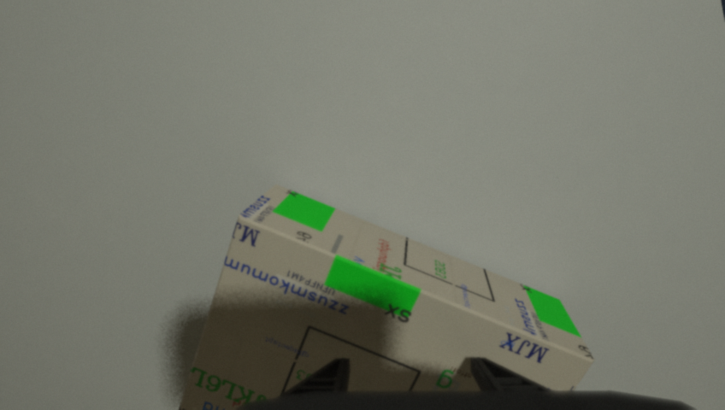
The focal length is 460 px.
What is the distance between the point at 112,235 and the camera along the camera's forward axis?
0.626 ft

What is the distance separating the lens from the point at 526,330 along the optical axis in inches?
5.50

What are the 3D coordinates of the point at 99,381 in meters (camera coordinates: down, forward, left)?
(0.083, 0.215, 0.124)

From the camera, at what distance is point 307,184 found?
17.4 centimetres

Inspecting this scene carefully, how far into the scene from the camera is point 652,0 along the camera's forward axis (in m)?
0.142

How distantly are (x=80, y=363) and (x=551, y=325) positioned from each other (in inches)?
8.13

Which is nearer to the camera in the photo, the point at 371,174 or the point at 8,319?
the point at 371,174

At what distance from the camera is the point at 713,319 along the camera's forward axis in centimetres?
17.0

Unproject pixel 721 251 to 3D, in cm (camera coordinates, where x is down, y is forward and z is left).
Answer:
(1.7, 16.2, -12.7)

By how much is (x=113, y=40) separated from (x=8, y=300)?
5.16 inches

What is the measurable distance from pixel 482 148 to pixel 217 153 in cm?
9.9

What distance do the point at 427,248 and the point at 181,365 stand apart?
125 millimetres

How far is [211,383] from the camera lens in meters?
0.158

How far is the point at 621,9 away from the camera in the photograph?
144mm

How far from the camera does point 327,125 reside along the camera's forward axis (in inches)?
6.54

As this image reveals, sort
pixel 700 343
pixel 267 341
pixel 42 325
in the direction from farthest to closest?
pixel 42 325, pixel 700 343, pixel 267 341

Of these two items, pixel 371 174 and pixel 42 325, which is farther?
pixel 42 325
